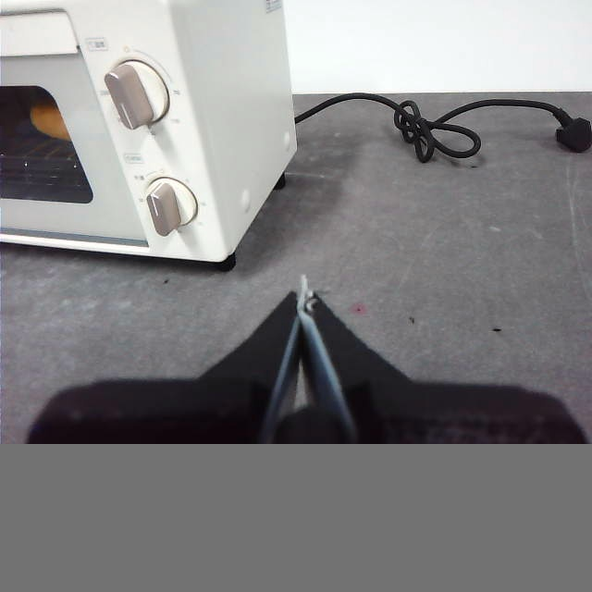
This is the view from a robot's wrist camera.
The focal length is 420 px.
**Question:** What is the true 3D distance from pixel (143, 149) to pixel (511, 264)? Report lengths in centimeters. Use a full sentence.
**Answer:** In the real scene, pixel (143, 149) and pixel (511, 264) are separated by 28.2 centimetres, point to point.

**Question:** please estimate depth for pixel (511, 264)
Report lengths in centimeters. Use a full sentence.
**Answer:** The camera sees pixel (511, 264) at a depth of 32.7 centimetres.

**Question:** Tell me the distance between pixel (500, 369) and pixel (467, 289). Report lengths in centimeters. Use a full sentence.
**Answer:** Pixel (467, 289) lies at a distance from pixel (500, 369) of about 7.0 centimetres.

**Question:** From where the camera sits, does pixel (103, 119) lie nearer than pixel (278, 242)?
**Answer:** Yes.

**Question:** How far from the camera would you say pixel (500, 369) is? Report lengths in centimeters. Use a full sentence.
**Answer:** The range from the camera to pixel (500, 369) is 25.0 centimetres.

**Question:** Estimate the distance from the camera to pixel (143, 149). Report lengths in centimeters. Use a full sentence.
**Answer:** The distance from the camera to pixel (143, 149) comes out to 26.7 centimetres.

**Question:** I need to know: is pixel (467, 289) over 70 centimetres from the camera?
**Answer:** No.

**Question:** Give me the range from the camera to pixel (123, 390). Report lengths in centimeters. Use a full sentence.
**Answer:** The depth at pixel (123, 390) is 5.5 centimetres.

